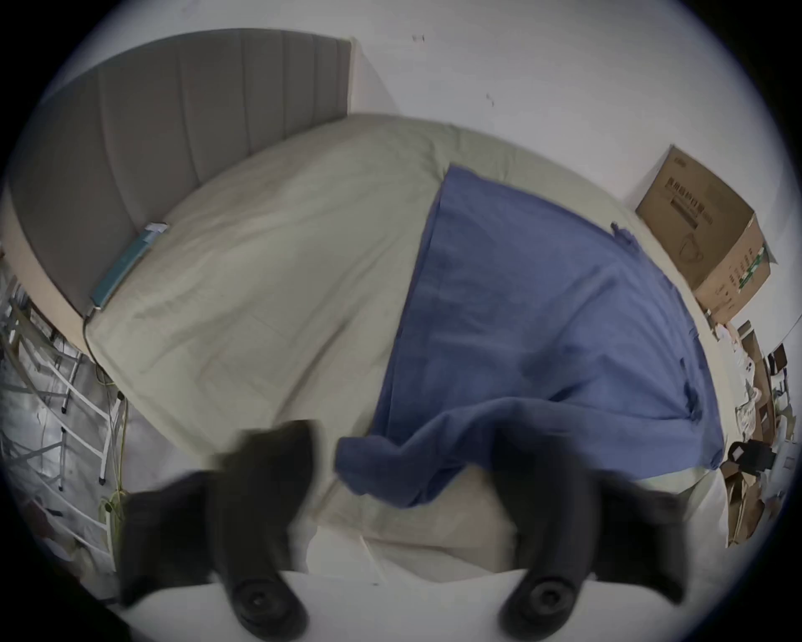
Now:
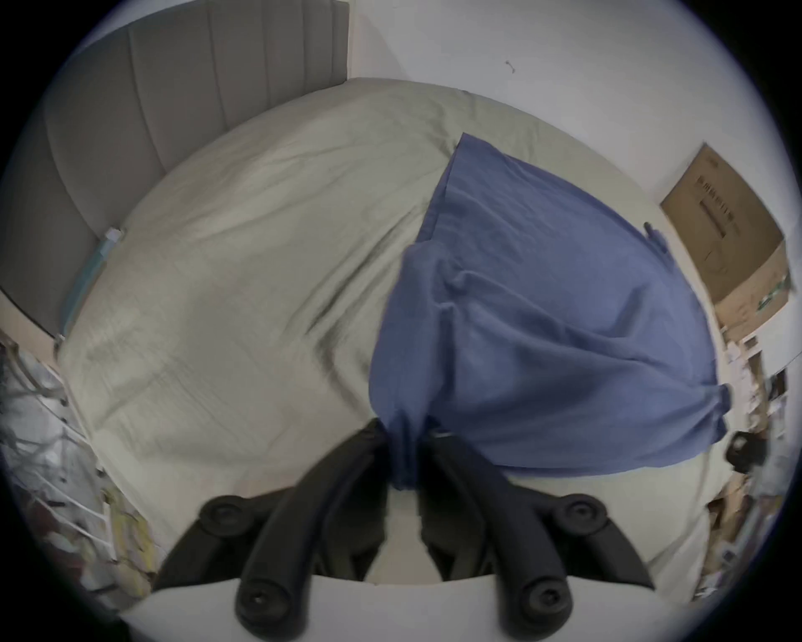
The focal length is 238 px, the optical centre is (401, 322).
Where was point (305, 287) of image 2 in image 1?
[347, 263]
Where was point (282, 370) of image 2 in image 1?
[335, 312]
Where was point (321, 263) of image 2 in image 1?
[357, 250]
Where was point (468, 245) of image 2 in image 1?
[457, 241]
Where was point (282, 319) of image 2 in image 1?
[332, 282]
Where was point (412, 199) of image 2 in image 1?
[416, 212]
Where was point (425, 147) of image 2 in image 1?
[421, 175]
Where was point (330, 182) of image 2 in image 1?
[354, 198]
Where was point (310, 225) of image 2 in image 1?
[345, 226]
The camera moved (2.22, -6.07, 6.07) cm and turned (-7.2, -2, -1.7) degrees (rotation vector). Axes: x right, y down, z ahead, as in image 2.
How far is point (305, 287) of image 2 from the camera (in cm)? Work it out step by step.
Same point in image 1: (347, 263)
Lens distortion: small
With the camera's turn undone = (347, 263) rotated by (7.2, 2, 1.7) degrees = (356, 229)
Disparity in y = 229 − 287 = -58 px
Pixels from centre = 229 − 322 = -93 px
Depth = (focal length × move down − pixels from centre × move ahead) ÷ disparity = (238 × (-6.07) − (-93) × 6.07) ÷ (-58) = (-1444.66 − (-564.51)) ÷ (-58) = -880.15 ÷ (-58) = 15.2 cm
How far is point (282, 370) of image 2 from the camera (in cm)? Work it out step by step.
Same point in image 1: (335, 312)
Lens distortion: too large to triangulate
Estimated depth ≈ 12.5 cm
